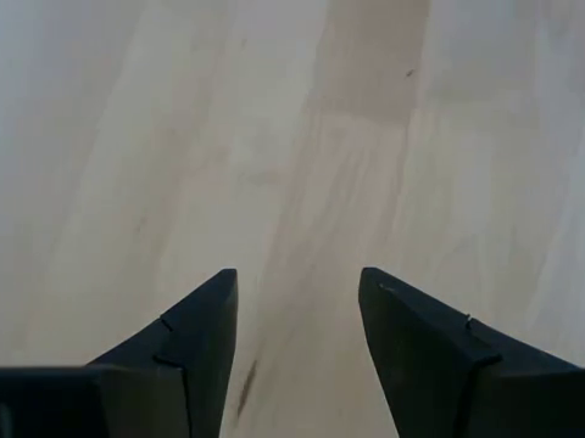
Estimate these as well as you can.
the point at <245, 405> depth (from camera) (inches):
6
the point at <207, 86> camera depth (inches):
7
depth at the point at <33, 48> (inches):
8
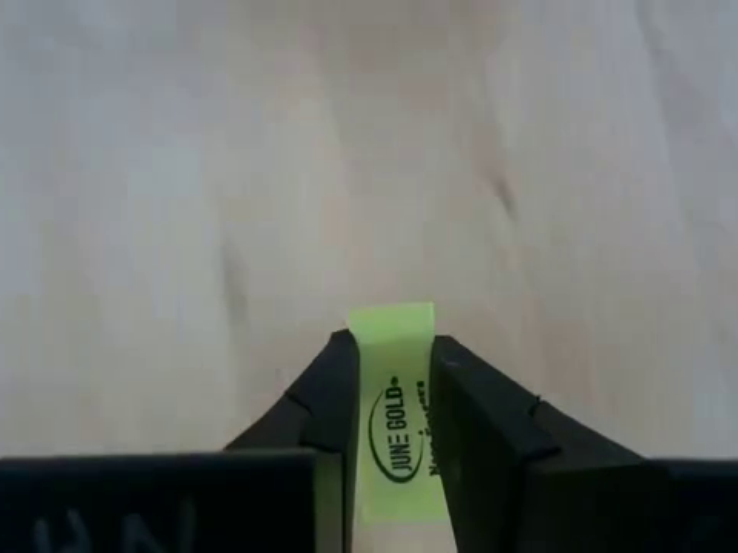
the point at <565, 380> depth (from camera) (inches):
6
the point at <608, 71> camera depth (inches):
6
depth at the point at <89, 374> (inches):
6
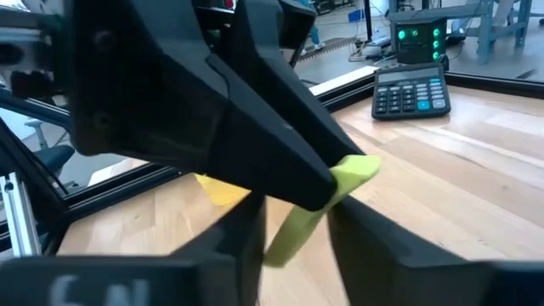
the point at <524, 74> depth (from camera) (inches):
90
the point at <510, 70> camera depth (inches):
95
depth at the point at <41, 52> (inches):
3
